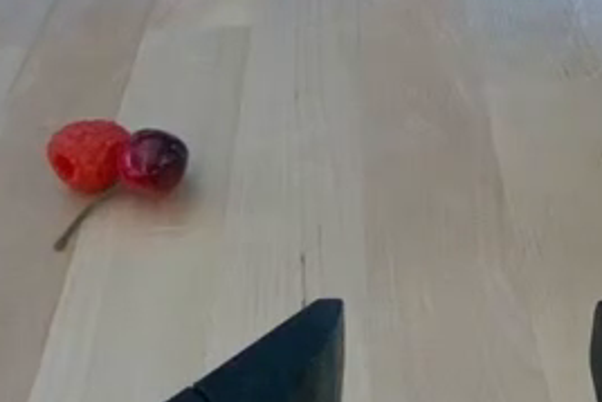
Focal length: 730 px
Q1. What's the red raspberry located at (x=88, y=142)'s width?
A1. Around 2.3 centimeters across.

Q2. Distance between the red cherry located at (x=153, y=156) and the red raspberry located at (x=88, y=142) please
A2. approx 2.3 centimeters

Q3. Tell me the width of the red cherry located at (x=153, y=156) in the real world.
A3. The red cherry located at (x=153, y=156): about 2.1 centimeters.

